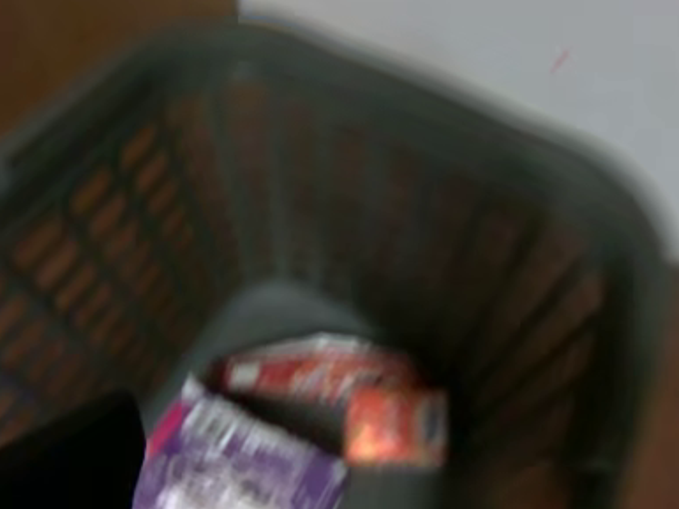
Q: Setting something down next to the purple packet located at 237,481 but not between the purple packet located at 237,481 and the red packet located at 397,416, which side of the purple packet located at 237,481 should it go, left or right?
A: Left
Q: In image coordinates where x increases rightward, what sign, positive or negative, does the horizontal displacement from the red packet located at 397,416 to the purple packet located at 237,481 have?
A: Negative
